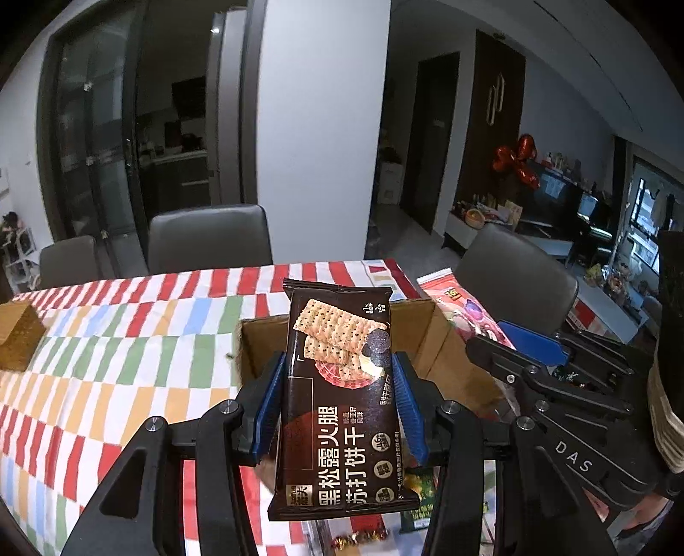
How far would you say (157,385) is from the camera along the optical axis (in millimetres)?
315

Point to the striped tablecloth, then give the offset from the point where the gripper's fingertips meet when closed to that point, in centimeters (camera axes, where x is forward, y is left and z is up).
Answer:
(128, 342), offset (23.9, 39.2, -6.2)

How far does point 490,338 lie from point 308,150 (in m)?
1.24

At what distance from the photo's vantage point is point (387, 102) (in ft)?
10.12

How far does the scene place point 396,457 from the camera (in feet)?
0.29

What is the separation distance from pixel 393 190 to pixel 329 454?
3620 mm

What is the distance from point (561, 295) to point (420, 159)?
289.8 cm

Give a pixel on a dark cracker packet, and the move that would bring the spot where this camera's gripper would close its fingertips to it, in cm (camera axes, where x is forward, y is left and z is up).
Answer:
[340,394], offset (-2.8, -0.1, -0.8)

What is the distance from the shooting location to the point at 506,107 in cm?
161.0

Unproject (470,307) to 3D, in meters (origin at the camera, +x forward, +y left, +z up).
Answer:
(0.152, -0.083, -0.011)

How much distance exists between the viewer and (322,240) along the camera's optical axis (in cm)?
144.4

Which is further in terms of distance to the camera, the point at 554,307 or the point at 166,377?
the point at 554,307

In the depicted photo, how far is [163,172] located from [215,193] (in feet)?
6.64

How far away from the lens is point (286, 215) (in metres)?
1.31

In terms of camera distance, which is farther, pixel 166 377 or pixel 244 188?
pixel 244 188

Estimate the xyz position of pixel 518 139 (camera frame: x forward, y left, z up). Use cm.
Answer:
(184.1, -179.5, 151.5)

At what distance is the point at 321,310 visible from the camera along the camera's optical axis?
4.99 inches

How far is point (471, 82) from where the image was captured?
1558 mm
